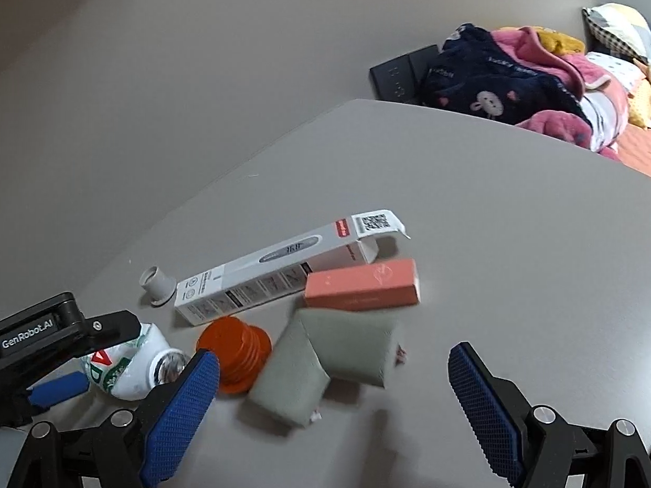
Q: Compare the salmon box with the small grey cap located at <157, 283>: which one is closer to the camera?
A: the salmon box
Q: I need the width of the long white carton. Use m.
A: around 0.035 m
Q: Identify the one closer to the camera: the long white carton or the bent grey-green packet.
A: the bent grey-green packet
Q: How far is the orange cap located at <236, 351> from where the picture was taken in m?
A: around 0.159 m
